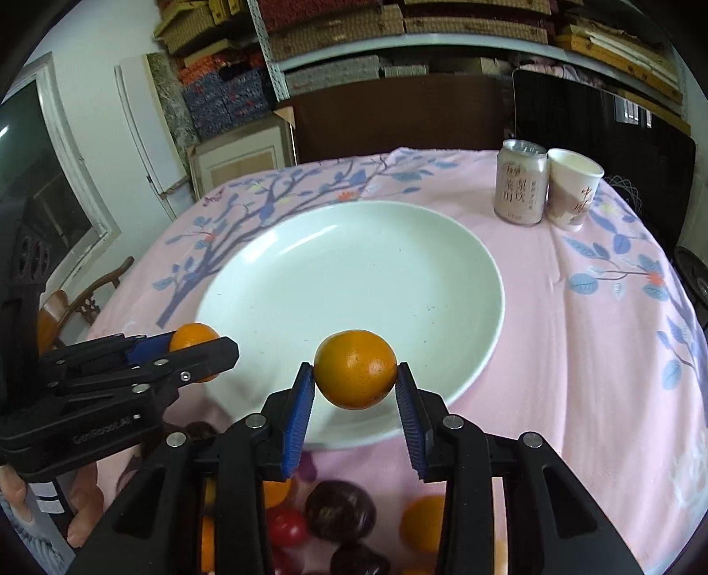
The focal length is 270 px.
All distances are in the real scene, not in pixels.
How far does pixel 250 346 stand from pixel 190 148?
1463 mm

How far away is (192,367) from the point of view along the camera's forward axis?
0.108m

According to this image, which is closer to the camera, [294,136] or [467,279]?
[467,279]

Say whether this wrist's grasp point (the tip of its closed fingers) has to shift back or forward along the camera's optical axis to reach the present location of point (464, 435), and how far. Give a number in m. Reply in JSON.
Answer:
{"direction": "back", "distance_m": 0.062}

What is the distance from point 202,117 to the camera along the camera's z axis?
1.039 m

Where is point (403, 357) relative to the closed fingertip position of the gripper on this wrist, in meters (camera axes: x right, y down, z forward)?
(0.032, 0.002, 0.058)

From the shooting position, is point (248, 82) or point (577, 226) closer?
point (577, 226)

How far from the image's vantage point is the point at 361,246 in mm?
278

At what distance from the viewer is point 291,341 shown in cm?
21.6

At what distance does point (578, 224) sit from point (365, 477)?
33.9 cm

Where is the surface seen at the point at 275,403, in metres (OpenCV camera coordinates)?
(-0.028, 0.035, 0.088)

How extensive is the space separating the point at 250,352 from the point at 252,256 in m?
0.113

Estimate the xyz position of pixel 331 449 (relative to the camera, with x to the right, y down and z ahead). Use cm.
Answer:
(-1.3, 7.6, 12.6)

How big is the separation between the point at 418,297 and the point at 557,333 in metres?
0.122

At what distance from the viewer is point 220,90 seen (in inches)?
36.26

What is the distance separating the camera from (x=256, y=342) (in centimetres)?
22.1

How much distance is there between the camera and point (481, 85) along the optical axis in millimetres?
653

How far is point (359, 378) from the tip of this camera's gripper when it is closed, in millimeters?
23

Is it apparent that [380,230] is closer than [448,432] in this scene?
No

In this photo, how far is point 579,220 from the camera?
23.0 cm

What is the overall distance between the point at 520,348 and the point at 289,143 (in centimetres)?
111.4

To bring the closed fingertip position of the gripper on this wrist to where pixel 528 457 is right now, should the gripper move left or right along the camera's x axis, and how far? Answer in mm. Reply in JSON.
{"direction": "right", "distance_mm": 46}

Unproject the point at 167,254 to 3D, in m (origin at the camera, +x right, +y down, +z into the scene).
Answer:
(-0.334, -0.084, 0.393)

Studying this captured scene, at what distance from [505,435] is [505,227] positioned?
0.751ft

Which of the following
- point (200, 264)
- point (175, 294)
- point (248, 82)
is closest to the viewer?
point (175, 294)

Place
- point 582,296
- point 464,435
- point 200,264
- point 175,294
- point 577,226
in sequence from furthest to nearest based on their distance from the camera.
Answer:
point 200,264 > point 175,294 > point 577,226 > point 582,296 > point 464,435

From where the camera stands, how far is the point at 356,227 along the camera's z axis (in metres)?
0.288
